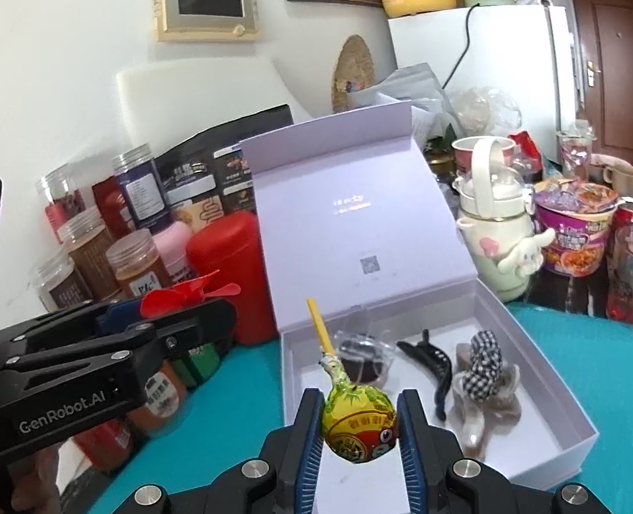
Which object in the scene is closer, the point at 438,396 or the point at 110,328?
the point at 110,328

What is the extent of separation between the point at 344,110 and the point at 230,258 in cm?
42.8

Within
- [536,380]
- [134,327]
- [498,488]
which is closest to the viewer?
[498,488]

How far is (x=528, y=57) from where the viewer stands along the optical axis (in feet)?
2.34

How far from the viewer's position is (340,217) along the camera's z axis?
41.5 cm

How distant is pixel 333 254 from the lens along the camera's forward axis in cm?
39.5

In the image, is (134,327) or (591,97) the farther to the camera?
(591,97)

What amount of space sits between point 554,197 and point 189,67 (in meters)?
0.62

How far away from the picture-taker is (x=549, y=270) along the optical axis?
434 mm

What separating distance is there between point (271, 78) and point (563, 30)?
0.73m

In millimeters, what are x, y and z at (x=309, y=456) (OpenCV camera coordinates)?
(-3, 50, 81)

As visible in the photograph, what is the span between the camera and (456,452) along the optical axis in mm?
74

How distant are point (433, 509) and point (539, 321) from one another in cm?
35.5

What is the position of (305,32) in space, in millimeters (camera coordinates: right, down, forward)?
(-43, -543, 749)

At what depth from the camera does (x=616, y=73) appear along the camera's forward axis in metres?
2.19

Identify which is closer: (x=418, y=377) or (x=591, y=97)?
(x=418, y=377)

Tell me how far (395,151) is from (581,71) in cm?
350.0

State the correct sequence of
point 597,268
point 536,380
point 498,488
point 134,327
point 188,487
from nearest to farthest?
1. point 498,488
2. point 134,327
3. point 536,380
4. point 188,487
5. point 597,268

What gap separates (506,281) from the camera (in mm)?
371

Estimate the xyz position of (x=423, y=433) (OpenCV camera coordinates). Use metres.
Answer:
(0.027, 0.045, 0.082)

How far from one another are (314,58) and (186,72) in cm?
35.2

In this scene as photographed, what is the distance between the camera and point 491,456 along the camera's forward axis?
0.23 meters

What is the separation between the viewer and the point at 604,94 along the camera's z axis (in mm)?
2386
